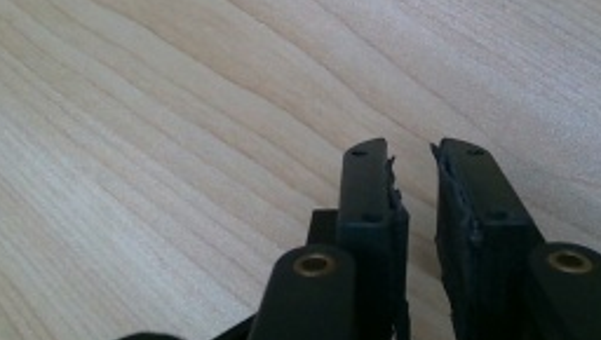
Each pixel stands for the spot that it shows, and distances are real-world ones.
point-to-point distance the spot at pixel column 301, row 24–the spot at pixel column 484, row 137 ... 58 millimeters
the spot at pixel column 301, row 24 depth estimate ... 139 millimeters
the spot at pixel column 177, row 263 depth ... 136 millimeters
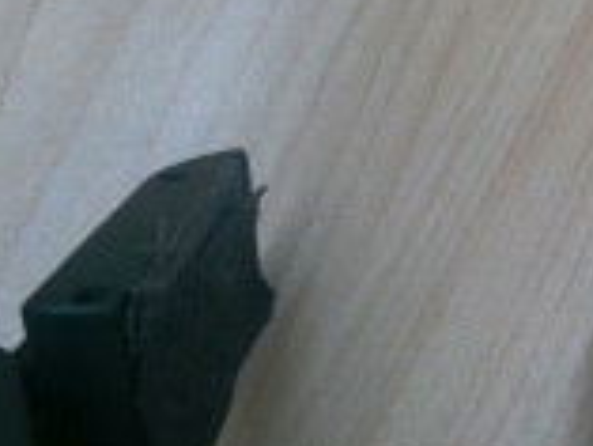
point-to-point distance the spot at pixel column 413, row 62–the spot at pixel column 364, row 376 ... 47 millimeters
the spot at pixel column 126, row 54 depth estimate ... 123 millimeters
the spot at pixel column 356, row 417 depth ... 100 millimeters
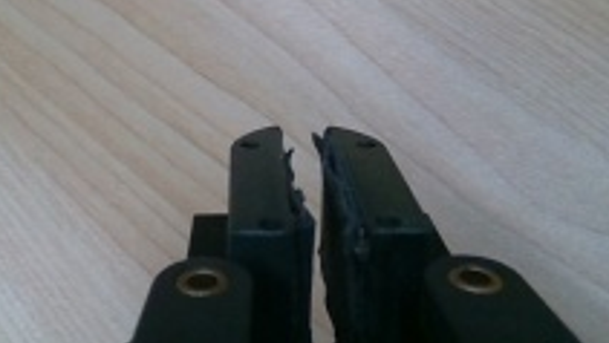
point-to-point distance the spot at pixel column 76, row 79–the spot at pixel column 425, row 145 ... 88 millimeters
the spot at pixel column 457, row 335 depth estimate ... 64 millimeters
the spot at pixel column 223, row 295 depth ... 68 millimeters
